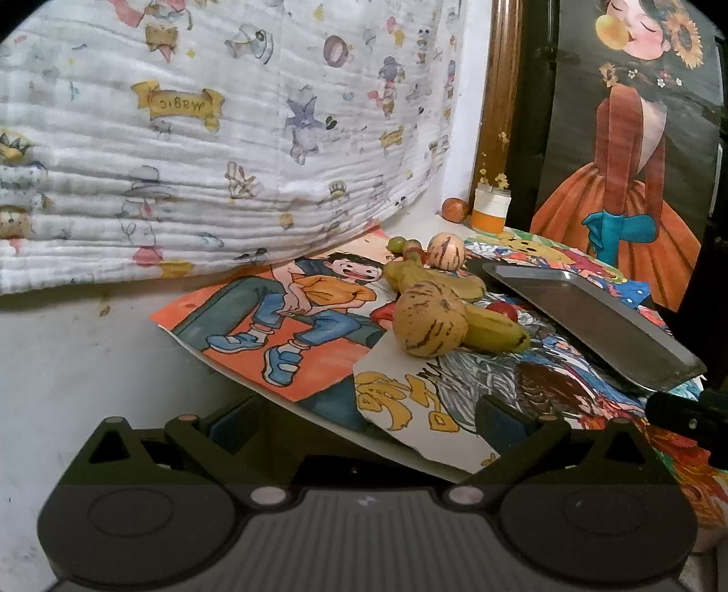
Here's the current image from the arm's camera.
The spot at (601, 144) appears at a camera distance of 71.7 cm.
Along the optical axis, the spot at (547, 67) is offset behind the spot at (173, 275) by 47.9 cm.
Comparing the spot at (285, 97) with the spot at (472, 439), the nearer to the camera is the spot at (472, 439).
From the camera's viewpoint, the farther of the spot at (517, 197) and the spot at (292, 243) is the spot at (517, 197).
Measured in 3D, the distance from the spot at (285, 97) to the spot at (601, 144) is 95.5 cm.
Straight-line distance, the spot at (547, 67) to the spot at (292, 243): 98.9 cm.
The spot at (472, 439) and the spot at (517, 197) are 96.1 cm apart.
